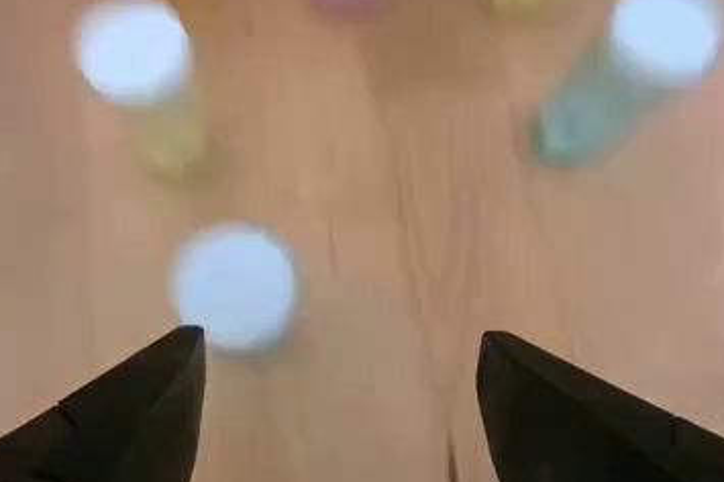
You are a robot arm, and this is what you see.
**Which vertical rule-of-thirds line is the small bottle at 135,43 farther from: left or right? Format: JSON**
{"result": "right"}

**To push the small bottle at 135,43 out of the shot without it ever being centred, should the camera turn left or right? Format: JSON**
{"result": "right"}

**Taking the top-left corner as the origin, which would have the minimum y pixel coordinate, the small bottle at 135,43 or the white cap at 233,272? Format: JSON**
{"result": "the small bottle"}

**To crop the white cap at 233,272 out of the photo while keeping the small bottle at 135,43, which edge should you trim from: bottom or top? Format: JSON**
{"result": "bottom"}

